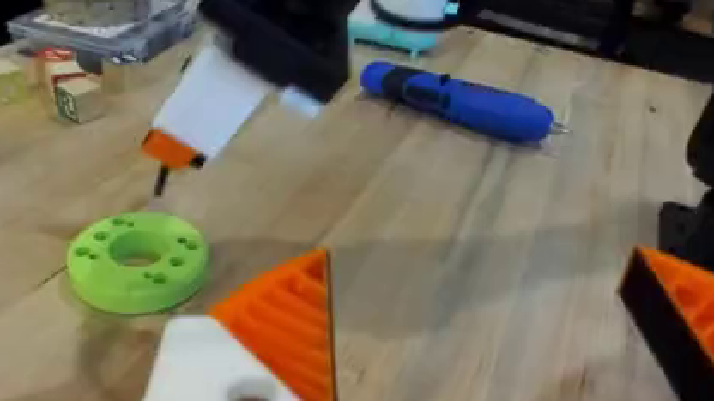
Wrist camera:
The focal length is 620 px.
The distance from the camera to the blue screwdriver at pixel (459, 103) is 0.65 m.
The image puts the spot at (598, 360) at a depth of 0.40 m.
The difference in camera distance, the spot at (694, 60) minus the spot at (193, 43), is 0.99 m.
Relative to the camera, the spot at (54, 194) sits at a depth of 0.47 m.
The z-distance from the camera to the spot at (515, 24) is 1.96 m.
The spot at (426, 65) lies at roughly 0.80 m from the camera.
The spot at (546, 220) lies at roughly 0.54 m from the camera.
